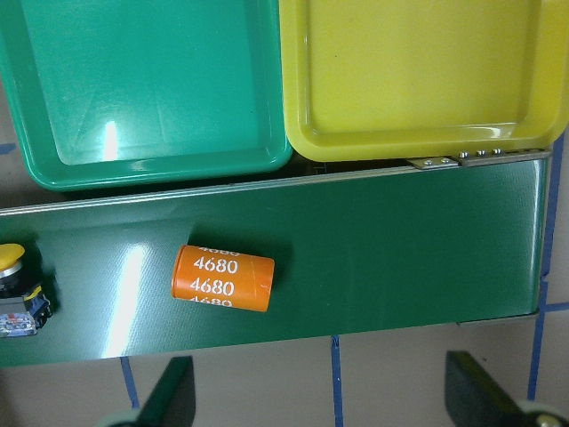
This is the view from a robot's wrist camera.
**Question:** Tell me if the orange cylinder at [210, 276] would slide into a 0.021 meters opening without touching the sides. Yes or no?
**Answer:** no

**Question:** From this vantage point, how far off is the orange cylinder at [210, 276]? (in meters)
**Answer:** The orange cylinder at [210, 276] sits about 0.337 meters away.

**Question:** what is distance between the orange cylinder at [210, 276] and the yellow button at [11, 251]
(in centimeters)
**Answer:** They're about 17.2 centimeters apart.

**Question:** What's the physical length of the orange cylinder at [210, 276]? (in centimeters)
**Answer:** About 8.1 centimeters, I think.

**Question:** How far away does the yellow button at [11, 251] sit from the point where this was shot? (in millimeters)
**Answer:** About 348 millimeters.

